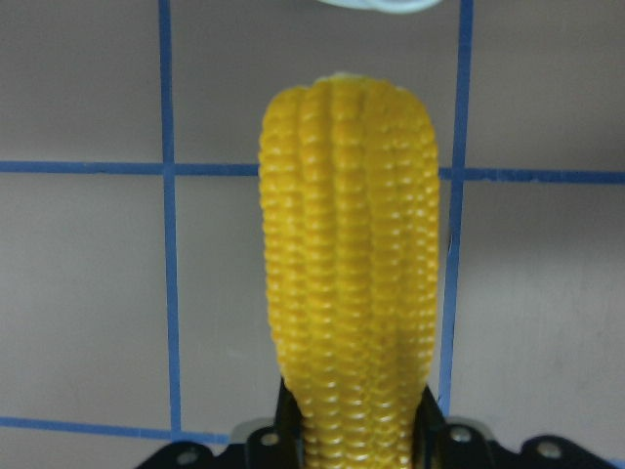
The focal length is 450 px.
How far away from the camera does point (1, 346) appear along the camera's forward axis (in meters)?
0.412

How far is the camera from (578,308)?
1.190 ft

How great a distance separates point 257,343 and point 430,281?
0.951 ft

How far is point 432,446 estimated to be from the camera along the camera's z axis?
113 mm

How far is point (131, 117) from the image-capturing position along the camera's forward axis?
378 mm

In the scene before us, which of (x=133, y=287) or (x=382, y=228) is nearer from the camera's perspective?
(x=382, y=228)

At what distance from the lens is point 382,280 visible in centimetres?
11.7

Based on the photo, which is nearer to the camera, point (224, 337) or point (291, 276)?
point (291, 276)

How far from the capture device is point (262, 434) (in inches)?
4.50

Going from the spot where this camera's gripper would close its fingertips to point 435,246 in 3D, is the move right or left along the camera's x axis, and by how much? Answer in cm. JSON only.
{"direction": "right", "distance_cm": 2.1}

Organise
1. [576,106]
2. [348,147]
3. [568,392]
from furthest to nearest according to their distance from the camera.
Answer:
[568,392], [576,106], [348,147]

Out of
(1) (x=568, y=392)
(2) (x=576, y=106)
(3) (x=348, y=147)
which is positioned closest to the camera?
(3) (x=348, y=147)

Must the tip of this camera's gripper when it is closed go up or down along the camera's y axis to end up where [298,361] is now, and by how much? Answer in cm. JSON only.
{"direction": "up", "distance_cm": 2.3}

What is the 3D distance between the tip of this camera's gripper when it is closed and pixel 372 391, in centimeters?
4.0

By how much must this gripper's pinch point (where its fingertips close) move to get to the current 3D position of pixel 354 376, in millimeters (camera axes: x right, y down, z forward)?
(-2, -20, -39)

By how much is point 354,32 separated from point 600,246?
0.841ft

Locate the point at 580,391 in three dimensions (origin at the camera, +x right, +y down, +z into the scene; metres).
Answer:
(0.217, 0.130, 0.370)

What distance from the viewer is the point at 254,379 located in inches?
15.48

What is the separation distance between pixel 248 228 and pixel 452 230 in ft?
0.551

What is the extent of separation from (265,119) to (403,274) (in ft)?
0.185

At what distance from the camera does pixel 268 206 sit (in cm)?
12.3

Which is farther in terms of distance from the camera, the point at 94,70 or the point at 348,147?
the point at 94,70

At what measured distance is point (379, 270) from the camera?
0.116 metres

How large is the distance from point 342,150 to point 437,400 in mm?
328

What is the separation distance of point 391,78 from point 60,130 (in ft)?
0.923

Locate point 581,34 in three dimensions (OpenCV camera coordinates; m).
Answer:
(0.201, -0.151, 0.340)

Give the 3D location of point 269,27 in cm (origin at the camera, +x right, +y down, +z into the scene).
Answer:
(-3.8, -16.4, 35.9)
